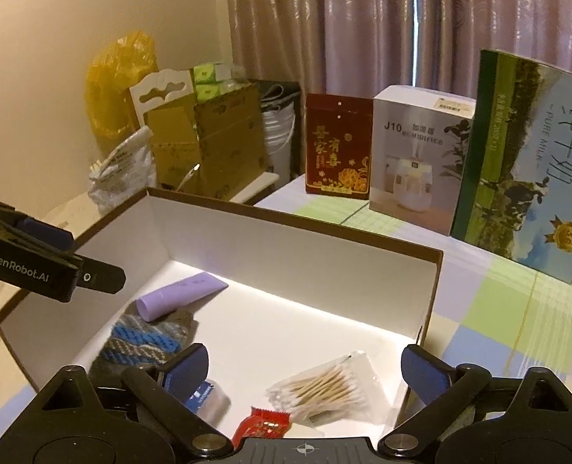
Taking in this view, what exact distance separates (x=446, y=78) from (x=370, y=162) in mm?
923

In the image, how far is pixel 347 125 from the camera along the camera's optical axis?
45.6cm

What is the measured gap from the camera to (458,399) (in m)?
0.065

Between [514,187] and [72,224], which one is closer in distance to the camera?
[514,187]

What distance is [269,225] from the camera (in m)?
0.307

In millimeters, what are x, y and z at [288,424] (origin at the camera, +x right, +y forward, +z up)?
(0, 214, -143)

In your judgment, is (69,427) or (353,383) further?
(353,383)

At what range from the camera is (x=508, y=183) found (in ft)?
1.092

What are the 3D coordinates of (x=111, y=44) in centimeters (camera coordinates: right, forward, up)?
(-80.7, 117.6, 89.0)

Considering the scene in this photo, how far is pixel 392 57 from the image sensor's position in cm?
116.6

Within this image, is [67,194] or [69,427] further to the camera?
[67,194]

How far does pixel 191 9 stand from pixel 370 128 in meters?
1.579

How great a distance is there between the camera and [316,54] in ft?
4.328

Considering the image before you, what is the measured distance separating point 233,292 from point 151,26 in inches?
61.87

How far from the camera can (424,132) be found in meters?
0.377

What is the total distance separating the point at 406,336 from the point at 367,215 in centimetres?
22.6

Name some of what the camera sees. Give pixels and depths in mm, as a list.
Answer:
- red packet (259,426): 218 mm
- blue-and-white pack (210,398): 246 mm
- checked tablecloth (524,316): 299 mm

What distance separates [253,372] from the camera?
289 mm
